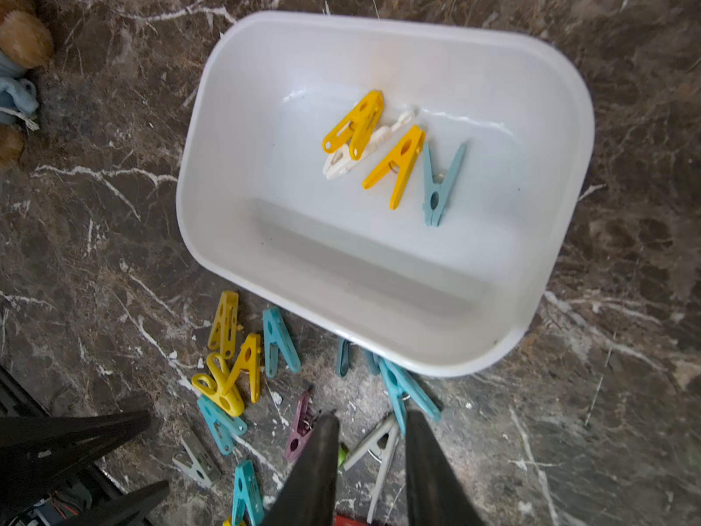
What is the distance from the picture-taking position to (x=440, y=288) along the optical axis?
0.209 meters

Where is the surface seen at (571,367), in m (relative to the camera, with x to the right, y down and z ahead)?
(0.141, 0.062, 0.179)

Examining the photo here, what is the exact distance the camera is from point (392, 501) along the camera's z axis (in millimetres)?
228

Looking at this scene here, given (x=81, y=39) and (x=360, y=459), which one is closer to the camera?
(x=360, y=459)

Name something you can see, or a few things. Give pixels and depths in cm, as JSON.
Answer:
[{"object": "white storage box", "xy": [223, 136], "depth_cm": 23.6}]

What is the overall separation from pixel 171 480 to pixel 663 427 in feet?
1.401

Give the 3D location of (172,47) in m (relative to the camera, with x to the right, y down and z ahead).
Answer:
(-0.186, -0.211, 0.322)

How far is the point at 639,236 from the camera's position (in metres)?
0.164

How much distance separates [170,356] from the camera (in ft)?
1.073

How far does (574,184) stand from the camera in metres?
0.124

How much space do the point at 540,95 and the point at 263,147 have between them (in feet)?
0.701

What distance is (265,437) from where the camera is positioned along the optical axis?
27.8 cm

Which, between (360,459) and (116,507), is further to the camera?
(360,459)

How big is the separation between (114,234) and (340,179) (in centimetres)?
29.4

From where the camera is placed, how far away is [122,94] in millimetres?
355

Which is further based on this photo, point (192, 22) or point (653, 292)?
point (192, 22)

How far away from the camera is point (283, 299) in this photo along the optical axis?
18.6cm

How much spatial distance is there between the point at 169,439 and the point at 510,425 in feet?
1.107
